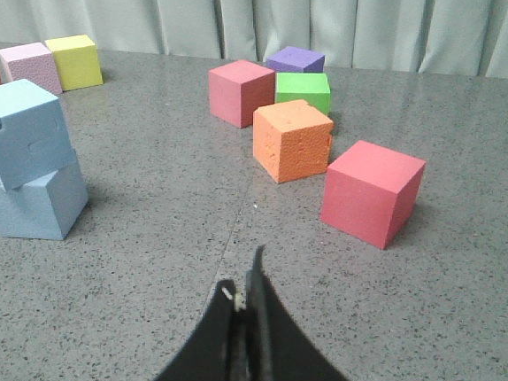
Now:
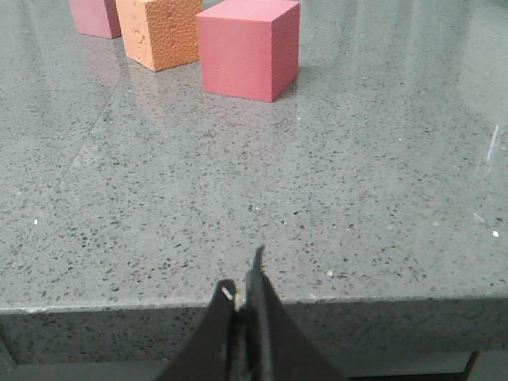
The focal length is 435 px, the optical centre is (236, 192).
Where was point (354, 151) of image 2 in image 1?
[457, 338]
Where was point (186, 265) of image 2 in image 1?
out of view
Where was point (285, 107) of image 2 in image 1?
[395, 260]
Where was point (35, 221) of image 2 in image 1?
hidden
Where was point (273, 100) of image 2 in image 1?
[384, 248]
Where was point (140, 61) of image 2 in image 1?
[265, 168]
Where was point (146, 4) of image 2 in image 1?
[283, 134]
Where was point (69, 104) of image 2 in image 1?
[205, 214]
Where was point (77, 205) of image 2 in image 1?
hidden
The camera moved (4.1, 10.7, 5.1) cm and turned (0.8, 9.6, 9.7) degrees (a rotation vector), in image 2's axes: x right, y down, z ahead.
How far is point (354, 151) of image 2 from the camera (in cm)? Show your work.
Match in image 1: (457, 338)
Lens distortion: small
Without the rotation = (457, 338) rotated by (-0.8, -9.6, -9.7) degrees = (393, 303)
Shift in y = 303 − 151 = 152 px
Pixels from centre = 303 − 192 = 111 px
Depth = (focal length × move down − pixels from centre × move ahead) / shift = (435 × 10.7 − 111 × 5.1) / 152 = (4654.5 − 566.1) / 152 = 4088.4 / 152 = 26.9 cm
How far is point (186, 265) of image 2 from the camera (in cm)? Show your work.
Match in image 1: out of view, so can't triangulate
Depth by eye ≈ 19.9 cm
